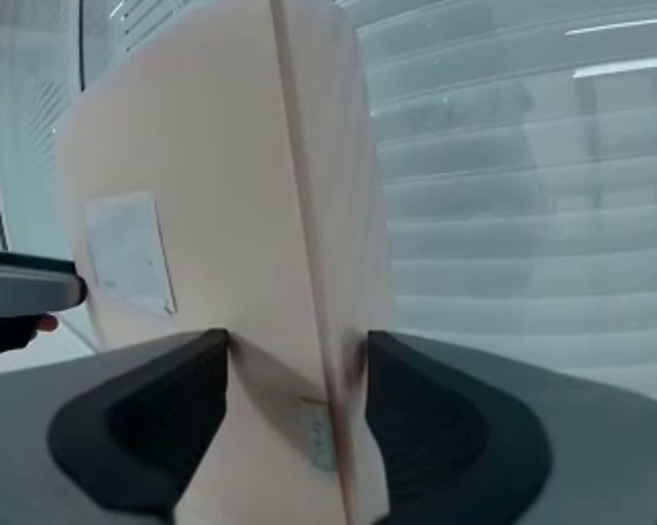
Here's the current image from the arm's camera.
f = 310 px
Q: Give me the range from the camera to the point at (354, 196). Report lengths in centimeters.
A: 10.2 centimeters.
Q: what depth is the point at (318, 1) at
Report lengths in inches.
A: 3.1 inches.
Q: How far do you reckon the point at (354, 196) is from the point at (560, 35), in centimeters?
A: 11.8 centimeters.
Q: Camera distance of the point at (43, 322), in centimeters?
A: 20.4 centimeters.
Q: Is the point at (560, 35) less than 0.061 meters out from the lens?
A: No.
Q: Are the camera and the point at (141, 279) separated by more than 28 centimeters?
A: No.
